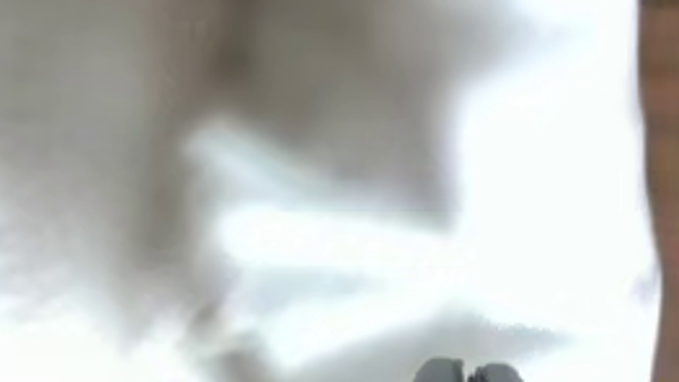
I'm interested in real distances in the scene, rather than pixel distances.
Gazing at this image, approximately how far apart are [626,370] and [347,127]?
6.0 centimetres

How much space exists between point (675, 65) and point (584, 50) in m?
0.013

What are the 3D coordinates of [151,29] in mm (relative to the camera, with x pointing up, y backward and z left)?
(23, -124, 27)

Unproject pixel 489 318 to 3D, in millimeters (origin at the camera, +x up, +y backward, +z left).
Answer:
(-19, -128, -23)

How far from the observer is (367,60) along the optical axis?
114 millimetres

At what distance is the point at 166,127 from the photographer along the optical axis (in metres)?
0.131

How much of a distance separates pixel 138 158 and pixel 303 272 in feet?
0.101

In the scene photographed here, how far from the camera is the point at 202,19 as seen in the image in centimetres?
12.2

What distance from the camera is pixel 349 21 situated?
0.113 m

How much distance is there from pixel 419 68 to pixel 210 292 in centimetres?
5.6

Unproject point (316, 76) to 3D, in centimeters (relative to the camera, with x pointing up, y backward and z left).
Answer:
(1.6, -11.9, 0.3)

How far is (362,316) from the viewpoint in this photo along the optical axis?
137 mm

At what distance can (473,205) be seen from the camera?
0.118 m

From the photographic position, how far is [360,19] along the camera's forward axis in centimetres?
11.2

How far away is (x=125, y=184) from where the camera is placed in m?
0.137

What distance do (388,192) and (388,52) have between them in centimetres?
2.1

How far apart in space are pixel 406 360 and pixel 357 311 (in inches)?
0.45

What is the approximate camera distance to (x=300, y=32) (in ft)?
0.384
